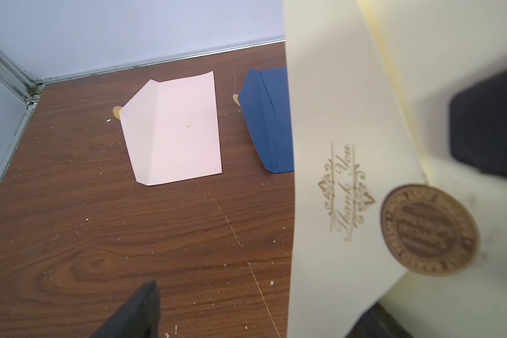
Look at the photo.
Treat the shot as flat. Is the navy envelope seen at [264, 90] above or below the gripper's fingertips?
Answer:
Above.
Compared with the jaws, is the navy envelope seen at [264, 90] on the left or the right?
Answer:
Right.
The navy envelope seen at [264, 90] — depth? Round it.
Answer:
41 cm.
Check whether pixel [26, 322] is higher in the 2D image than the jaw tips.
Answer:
No.
